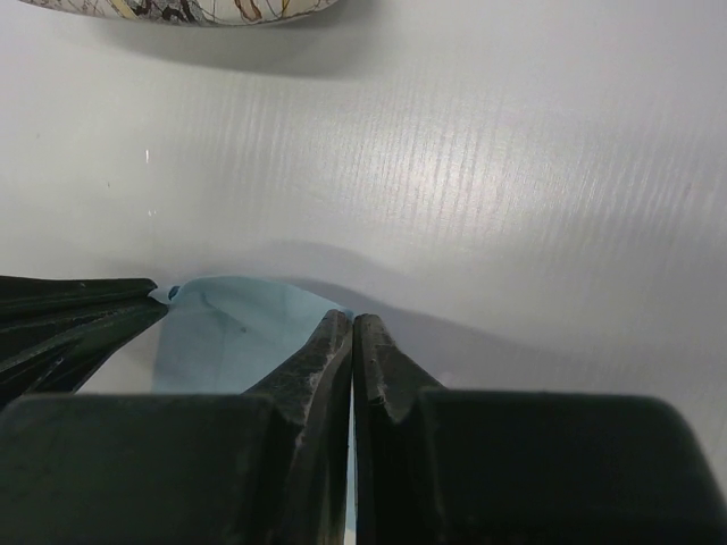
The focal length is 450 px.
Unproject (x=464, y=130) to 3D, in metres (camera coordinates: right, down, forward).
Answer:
(0.038, -0.052, 0.165)

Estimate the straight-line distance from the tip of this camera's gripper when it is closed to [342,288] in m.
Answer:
0.04

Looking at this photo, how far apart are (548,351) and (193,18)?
0.549 ft

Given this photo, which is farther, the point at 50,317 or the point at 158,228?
the point at 158,228

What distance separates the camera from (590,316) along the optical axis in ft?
0.51

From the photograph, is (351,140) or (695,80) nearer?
(695,80)

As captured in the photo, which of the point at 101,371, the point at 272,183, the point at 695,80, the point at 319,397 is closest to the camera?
the point at 319,397

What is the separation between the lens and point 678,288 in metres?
0.14

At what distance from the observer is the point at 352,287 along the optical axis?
186mm

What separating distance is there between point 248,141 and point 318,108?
3.7 cm

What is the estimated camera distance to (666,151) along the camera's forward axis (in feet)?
0.47

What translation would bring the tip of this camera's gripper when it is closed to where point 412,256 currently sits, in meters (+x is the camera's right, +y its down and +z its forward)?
(0.023, -0.024, 0.026)

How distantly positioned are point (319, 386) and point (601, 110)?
0.13 metres

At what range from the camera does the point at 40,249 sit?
25.6 centimetres

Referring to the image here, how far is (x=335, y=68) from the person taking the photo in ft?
0.60

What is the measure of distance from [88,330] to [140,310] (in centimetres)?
2.2

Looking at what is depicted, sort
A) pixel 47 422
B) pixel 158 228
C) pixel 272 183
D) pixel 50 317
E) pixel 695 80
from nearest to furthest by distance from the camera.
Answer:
pixel 47 422 → pixel 695 80 → pixel 50 317 → pixel 272 183 → pixel 158 228

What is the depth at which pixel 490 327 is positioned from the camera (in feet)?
0.55

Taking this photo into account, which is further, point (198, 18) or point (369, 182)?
point (369, 182)

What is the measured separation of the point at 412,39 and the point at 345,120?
40mm

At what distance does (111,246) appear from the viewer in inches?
9.23

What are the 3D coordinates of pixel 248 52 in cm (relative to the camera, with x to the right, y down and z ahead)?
(-5.0, -9.6, 19.6)

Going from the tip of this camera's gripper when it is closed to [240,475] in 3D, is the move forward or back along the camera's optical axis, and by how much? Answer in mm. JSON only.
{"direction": "back", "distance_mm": 118}

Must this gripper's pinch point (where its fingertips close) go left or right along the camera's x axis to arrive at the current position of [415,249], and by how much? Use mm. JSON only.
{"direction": "right", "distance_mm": 24}

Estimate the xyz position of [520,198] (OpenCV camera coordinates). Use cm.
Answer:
(5.7, -2.5, 16.0)

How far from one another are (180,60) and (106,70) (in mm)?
49

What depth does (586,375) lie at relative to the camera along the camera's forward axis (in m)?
0.16
